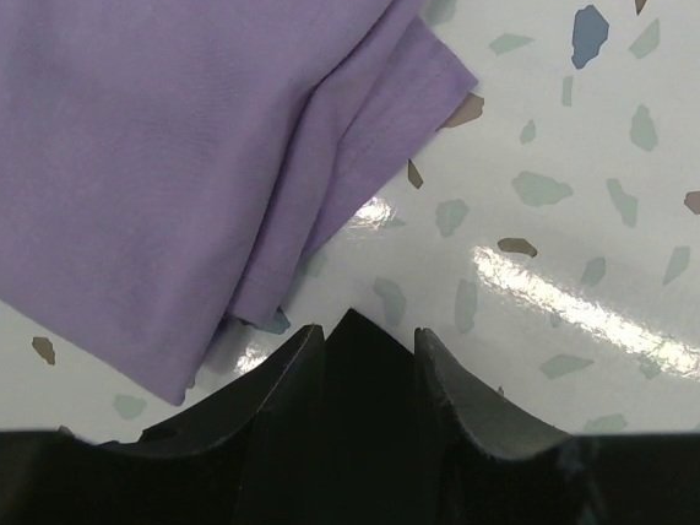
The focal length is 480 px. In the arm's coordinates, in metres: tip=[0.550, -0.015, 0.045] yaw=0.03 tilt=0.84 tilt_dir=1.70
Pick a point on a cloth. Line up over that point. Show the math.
Cloth: at (199, 114)
Spot straight below the gripper: (377, 325)
Gap right in the picture: about -0.056 m
Gap up in the picture: about 0.071 m
Picture right, in the arm's axes = (cos(yaw), sin(yaw)) = (cos(0.03), sin(0.03)) = (1.000, 0.030)
Picture up, in the arm's axes = (-sin(yaw), cos(yaw)) = (-0.030, 1.000)
Move = gap right * picture right + gap up * picture up = -0.056 * (1.000, 0.030) + 0.071 * (-0.030, 1.000) = (-0.058, 0.069) m
New position = tip + move = (0.550, -0.015) + (-0.058, 0.069) = (0.492, 0.054) m
Distance to move = sqrt((-0.058)^2 + 0.069^2) = 0.090 m
Lined up before the move (within 0.02 m)? 0.090 >= 0.02, so no
